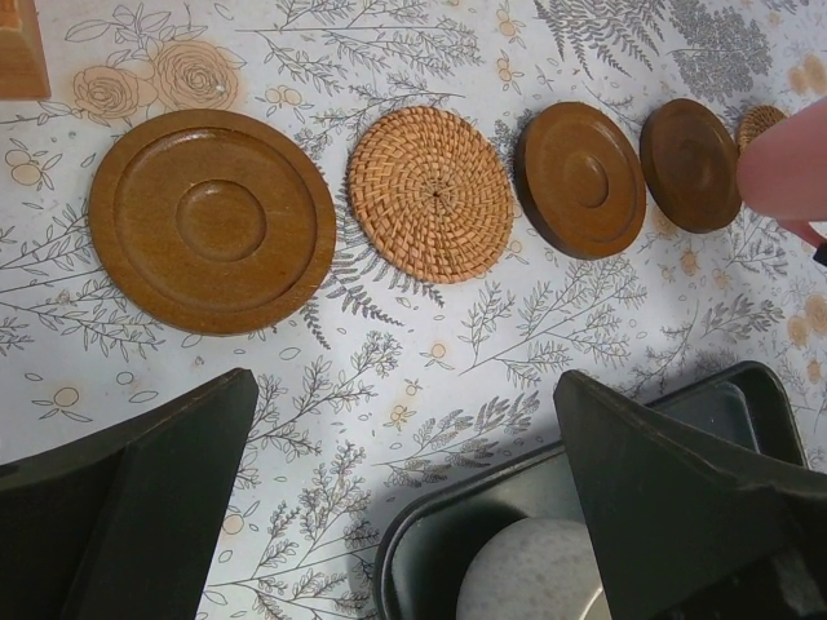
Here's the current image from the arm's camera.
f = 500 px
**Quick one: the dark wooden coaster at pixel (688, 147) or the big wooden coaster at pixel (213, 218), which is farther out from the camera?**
dark wooden coaster

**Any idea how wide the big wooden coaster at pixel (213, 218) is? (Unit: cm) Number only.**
10.7

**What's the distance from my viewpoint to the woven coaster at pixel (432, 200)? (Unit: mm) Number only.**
291

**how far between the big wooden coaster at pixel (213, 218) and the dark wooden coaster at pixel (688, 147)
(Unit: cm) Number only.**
36.2

